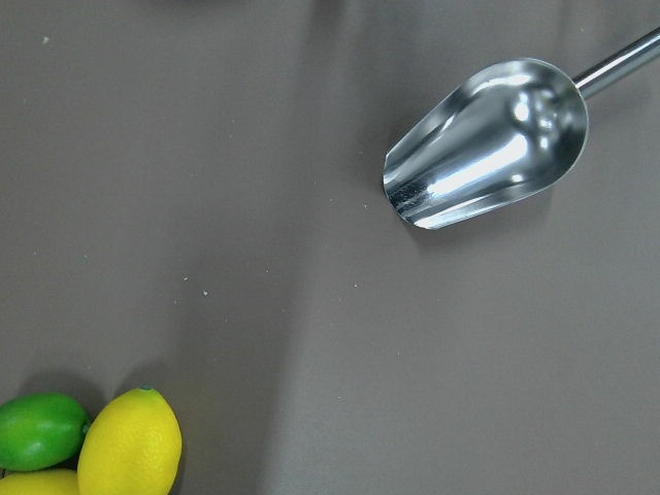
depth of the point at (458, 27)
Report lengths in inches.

About 15.0in.

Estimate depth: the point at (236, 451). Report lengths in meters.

Its depth is about 0.368m.

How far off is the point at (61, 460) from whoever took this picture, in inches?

The camera is 13.4in from the point at (61, 460).

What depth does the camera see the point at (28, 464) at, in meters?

0.328m or so.

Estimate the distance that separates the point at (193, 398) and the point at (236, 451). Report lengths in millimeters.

Roughly 53mm in a straight line.

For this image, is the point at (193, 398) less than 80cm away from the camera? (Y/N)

Y

